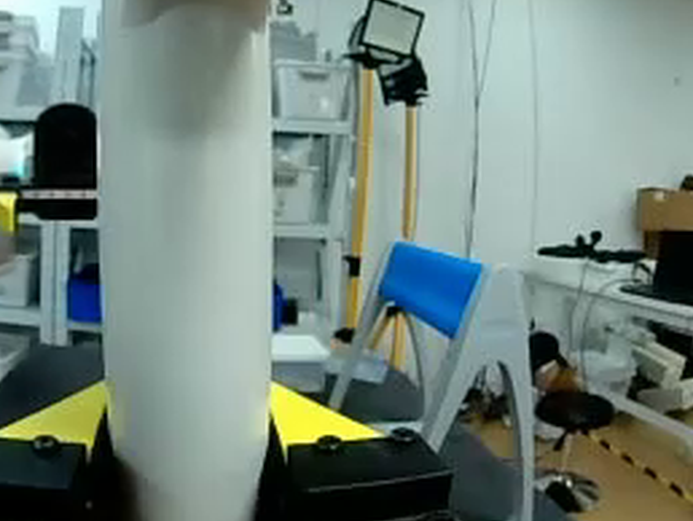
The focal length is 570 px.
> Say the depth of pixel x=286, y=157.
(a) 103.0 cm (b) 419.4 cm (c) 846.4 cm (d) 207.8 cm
(d)
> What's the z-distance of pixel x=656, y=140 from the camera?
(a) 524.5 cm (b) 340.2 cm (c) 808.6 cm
(b)
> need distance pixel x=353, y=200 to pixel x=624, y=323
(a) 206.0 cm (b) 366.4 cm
(a)
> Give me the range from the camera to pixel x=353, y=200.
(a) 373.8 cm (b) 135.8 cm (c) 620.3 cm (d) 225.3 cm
(d)
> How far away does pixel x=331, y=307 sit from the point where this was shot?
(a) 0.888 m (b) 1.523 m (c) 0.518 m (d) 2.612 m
(d)
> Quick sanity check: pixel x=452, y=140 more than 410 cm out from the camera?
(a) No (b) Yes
(a)
